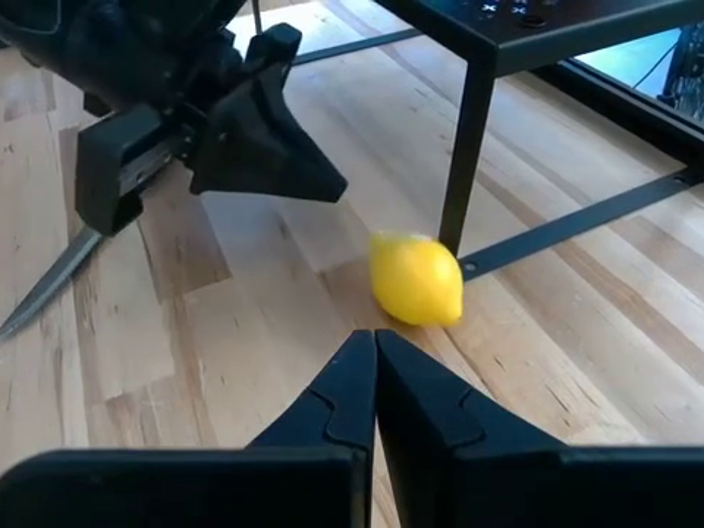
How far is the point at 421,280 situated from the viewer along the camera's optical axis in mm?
233

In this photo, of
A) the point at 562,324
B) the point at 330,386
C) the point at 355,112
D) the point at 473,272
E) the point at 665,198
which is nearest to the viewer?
the point at 330,386

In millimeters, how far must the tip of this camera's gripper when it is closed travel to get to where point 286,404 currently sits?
128

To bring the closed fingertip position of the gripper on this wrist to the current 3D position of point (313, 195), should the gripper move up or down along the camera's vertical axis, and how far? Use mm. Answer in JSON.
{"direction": "up", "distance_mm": 57}

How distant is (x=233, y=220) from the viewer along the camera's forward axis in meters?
0.312

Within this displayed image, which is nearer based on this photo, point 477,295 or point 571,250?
point 477,295

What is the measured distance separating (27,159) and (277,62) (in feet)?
0.775

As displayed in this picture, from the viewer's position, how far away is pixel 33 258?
0.950 feet

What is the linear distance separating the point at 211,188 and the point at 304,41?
31.2cm

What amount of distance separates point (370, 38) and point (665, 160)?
0.998 feet

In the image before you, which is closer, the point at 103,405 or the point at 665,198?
the point at 103,405

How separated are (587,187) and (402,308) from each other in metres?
0.178

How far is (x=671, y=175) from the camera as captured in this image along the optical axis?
0.333 meters

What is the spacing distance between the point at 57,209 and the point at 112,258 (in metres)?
0.075

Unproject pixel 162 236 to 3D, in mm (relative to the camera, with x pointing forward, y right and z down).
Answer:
(302, -122, -17)

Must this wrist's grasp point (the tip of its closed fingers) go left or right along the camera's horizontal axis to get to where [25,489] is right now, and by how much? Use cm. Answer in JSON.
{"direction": "left", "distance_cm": 3.1}

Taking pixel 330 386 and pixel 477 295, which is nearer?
pixel 330 386

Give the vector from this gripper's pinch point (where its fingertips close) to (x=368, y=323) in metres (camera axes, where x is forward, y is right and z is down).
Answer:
(0.144, 0.002, 0.013)

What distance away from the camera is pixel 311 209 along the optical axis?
31.9 centimetres

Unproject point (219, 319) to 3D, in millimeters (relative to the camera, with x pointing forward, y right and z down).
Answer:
(257, -72, 30)

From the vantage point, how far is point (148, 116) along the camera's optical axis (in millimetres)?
200

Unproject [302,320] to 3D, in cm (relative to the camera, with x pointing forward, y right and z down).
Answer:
(25.6, -2.7, 3.0)

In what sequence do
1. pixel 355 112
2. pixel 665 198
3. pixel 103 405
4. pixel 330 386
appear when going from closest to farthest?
pixel 330 386
pixel 103 405
pixel 665 198
pixel 355 112

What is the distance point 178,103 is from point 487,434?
223 mm

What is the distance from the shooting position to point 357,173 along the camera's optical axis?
0.344m

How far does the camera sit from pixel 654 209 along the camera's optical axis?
31.2 cm

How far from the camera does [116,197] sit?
197mm
